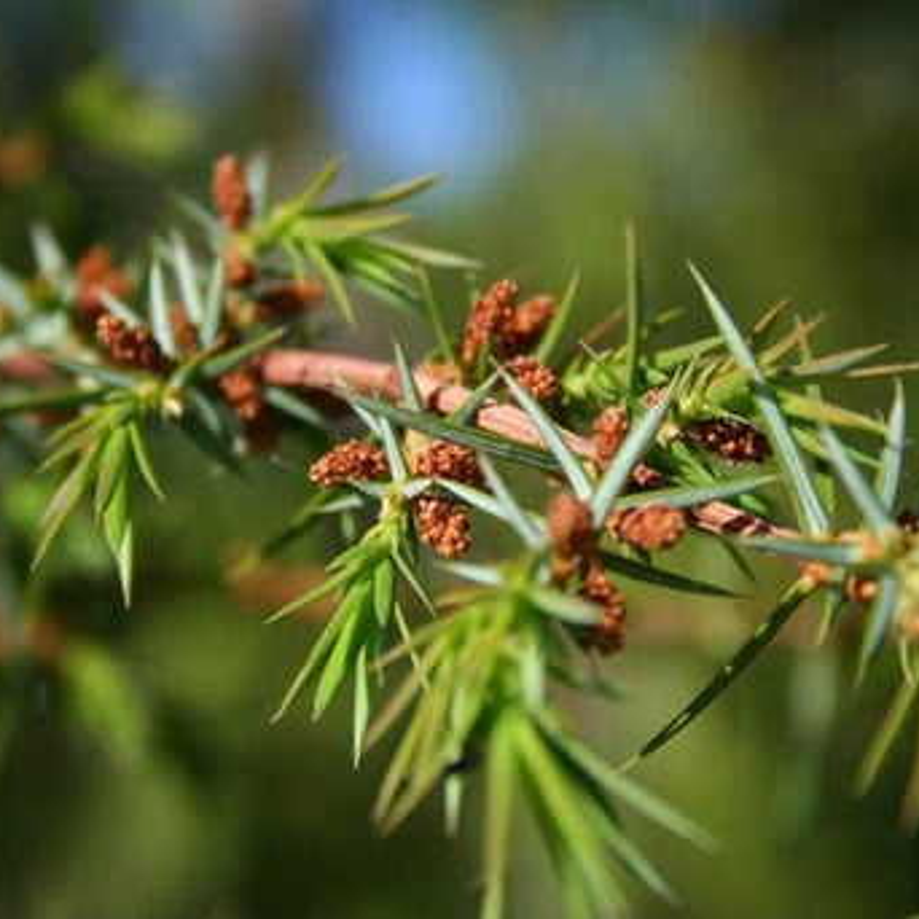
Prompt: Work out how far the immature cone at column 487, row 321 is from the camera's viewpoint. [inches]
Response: 4.8

